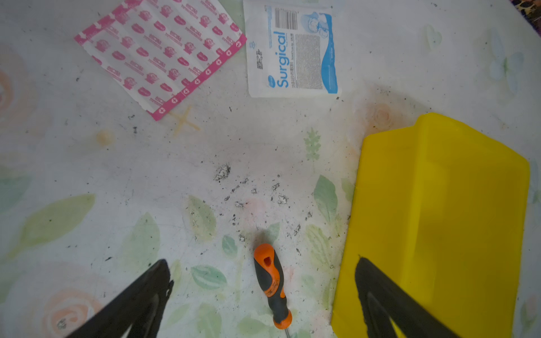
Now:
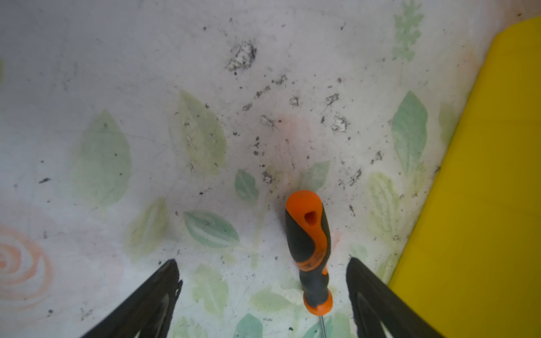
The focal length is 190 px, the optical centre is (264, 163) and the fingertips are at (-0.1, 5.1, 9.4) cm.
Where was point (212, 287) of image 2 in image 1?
[210, 319]
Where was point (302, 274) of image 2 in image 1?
[269, 300]
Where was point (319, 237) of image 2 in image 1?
[274, 272]
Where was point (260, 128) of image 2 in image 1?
[235, 209]
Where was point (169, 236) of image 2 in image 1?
[181, 285]
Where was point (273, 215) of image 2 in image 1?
[247, 261]
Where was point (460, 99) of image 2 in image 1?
[352, 174]
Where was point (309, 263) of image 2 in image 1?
[270, 290]
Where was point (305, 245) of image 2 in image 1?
[266, 279]
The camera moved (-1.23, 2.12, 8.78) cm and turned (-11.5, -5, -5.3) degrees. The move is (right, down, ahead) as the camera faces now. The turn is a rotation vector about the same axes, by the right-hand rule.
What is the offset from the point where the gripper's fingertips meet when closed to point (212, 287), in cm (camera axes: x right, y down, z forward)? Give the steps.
In image 1: (210, 319)
Lens distortion: small, but non-square pixels can throw off triangulation
Depth ≈ 12.4 cm
Right of the camera ≈ -3.4 cm
Down from the camera ≈ 7.6 cm
From the fingertips = (right, down, depth) - fingertips = (-3.4, 7.6, 12.4) - (-0.1, 5.1, 9.4) = (-3.3, 2.5, 3.0) cm
Between the fingers? no
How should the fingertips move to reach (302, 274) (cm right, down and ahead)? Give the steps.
In image 1: (269, 300)
Lens distortion: small
With the camera's turn undone = (269, 300) rotated by (11.5, 5, 5.3) degrees = (275, 250)
Parallax in x = 275 - 302 = -27 px
Pixels from centre = 275 - 264 = 11 px
Depth = (focal length × move right - pixels from centre × move ahead) / parallax = (190 × (-1.23) - 11 × 8.78) / (-27) = (-233.7 - 96.58) / (-27) = -330.28 / (-27) = 12.2 cm
Right of the camera ≈ 2.4 cm
Down from the camera ≈ 6.7 cm
From the fingertips = (right, down, depth) - fingertips = (2.4, 6.7, 12.2) - (-0.1, 5.1, 9.4) = (2.5, 1.6, 2.8) cm
Between the fingers? no
